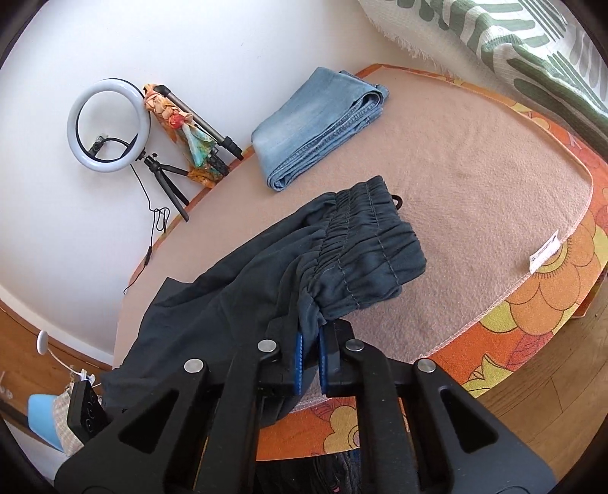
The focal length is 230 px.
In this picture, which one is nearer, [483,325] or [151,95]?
[483,325]

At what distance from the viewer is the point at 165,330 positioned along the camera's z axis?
12.91 inches

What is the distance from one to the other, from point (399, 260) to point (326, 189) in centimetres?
21.0

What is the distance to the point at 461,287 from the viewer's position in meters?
0.15

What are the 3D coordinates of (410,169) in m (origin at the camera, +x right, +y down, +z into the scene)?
(0.122, -0.082, 0.241)

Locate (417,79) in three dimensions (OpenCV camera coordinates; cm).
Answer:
(22.0, -31.4, 33.4)

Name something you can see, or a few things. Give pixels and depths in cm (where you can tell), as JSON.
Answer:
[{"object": "table", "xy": [474, 182], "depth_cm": 18.3}, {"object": "gathered elastic waistband", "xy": [364, 250], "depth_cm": 11.8}, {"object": "pants", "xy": [213, 296]}, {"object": "ring light", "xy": [108, 125]}]

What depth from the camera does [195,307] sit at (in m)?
0.30

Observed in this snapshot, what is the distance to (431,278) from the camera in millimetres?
170

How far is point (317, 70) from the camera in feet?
1.43

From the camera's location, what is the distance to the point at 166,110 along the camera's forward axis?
39.2 cm

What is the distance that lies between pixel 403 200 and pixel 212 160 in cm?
47.0

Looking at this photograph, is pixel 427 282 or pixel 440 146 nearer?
pixel 427 282

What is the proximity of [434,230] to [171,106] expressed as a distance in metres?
0.55

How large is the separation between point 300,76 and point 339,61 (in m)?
0.12

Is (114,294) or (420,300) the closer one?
(420,300)

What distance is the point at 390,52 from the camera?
0.48 metres

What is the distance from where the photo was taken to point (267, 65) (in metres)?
0.47
